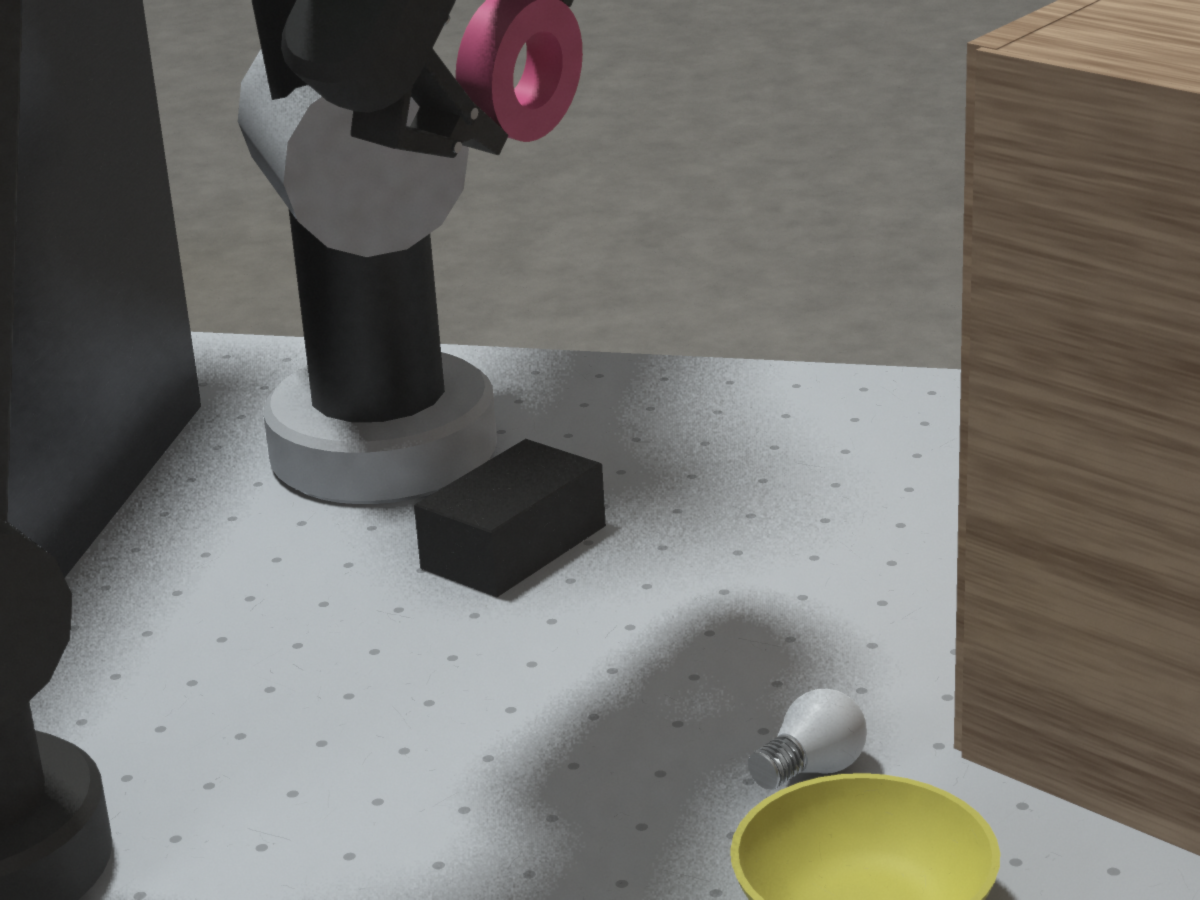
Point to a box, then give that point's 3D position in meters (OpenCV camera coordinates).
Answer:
(510,516), at (-0.041, 0.030, 1.084)

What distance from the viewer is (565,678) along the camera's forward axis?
40.38 inches

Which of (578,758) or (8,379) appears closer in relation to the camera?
(8,379)

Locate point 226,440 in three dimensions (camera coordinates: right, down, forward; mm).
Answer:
(-197, -5, 1248)

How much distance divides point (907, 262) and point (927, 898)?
8.189ft

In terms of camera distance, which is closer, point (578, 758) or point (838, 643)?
point (578, 758)

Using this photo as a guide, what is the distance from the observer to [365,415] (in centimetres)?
117.8

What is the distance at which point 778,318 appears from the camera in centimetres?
316.7

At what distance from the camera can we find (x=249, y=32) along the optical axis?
4451 millimetres

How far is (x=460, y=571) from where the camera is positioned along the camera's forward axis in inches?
43.21

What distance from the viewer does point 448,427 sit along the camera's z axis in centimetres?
117.3

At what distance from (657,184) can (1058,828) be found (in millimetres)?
2777

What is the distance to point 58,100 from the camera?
1095mm

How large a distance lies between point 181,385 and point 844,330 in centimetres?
194.6

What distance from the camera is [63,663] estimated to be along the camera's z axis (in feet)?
3.472

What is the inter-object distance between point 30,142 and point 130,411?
0.174 metres

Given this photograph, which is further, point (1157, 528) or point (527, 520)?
point (527, 520)

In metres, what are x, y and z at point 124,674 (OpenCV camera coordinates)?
(-0.210, 0.099, 1.047)
